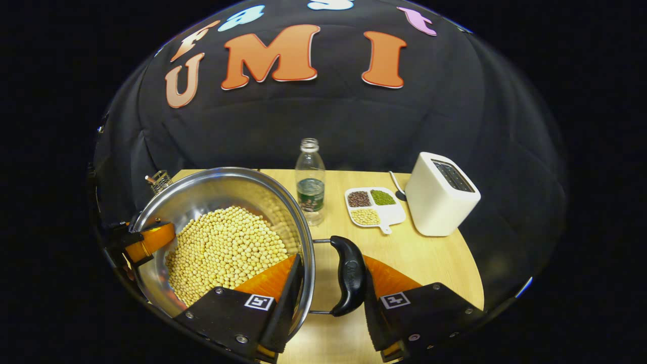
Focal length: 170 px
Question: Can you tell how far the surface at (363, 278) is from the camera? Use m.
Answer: 0.103 m

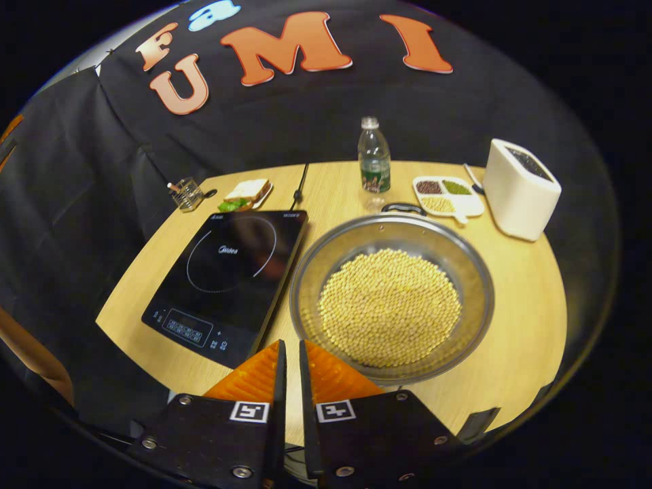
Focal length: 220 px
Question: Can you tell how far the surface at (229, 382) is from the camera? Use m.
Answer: 0.076 m

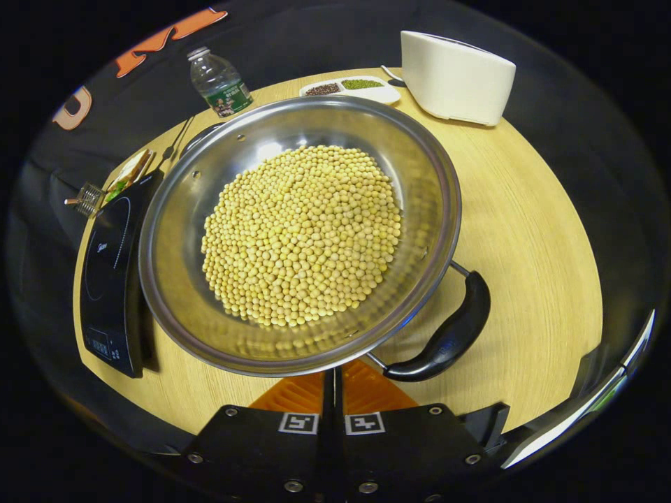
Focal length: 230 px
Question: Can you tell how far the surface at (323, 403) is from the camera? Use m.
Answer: 0.076 m

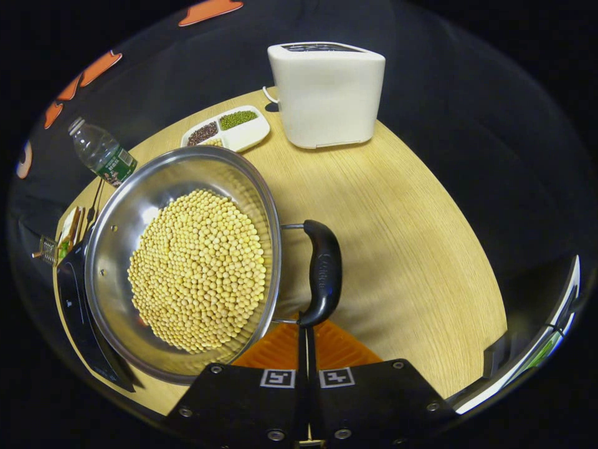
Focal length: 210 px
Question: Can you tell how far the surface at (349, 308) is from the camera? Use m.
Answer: 0.152 m

